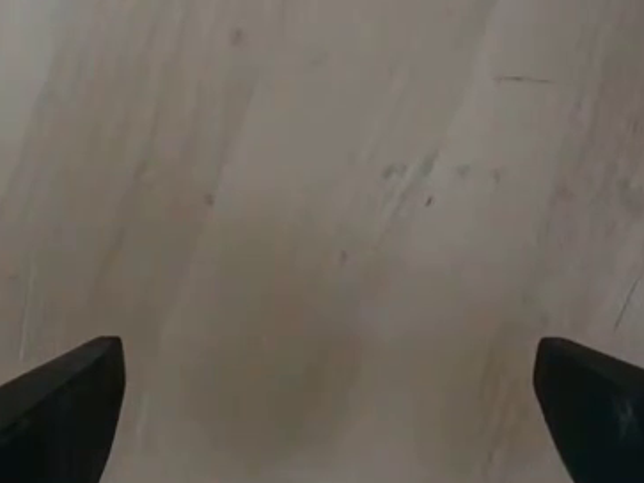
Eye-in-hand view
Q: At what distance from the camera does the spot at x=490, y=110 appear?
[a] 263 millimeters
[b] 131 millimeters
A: [b]
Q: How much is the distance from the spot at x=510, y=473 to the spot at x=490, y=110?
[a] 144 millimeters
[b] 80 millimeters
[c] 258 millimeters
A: [b]
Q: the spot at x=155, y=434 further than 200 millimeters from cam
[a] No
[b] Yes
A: [a]
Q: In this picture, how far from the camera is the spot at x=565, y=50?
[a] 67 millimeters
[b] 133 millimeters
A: [b]
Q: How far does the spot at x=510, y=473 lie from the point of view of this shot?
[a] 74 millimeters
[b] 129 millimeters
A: [b]
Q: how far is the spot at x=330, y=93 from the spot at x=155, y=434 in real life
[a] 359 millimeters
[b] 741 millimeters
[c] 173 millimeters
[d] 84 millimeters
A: [d]
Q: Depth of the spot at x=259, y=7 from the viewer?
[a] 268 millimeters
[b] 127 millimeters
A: [b]
